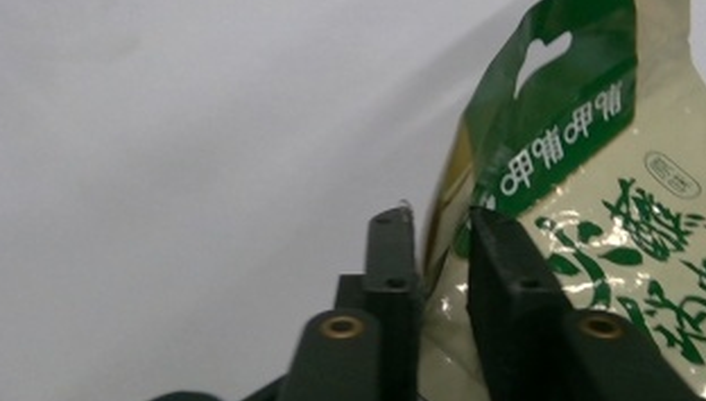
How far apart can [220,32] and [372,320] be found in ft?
0.430

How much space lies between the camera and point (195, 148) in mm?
146

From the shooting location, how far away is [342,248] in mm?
129

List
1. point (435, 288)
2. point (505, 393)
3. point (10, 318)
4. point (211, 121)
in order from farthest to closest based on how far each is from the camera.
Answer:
1. point (211, 121)
2. point (10, 318)
3. point (435, 288)
4. point (505, 393)

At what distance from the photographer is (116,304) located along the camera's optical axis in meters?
0.124

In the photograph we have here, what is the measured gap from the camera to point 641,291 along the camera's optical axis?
9.8 centimetres

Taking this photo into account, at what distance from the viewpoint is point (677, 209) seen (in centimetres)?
11.4

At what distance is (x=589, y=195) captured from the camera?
0.114 m

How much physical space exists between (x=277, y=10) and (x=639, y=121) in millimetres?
121

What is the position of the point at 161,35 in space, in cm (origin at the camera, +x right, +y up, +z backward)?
(-6.3, 5.4, -16.9)

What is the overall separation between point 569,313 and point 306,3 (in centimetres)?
14.4

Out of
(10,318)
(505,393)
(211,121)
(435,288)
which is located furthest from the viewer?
(211,121)

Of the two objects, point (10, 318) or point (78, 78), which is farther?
point (78, 78)

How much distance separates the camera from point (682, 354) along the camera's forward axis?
93mm

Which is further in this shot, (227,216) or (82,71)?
(82,71)

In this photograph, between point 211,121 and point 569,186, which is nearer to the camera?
point 569,186

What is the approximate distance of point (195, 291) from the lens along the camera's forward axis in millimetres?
125

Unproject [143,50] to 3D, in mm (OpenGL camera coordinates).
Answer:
(-67, 48, -166)

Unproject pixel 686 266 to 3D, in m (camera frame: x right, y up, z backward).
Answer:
(0.074, -0.014, -0.102)

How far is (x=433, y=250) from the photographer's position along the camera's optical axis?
9.9 cm

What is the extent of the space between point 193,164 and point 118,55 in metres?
0.052
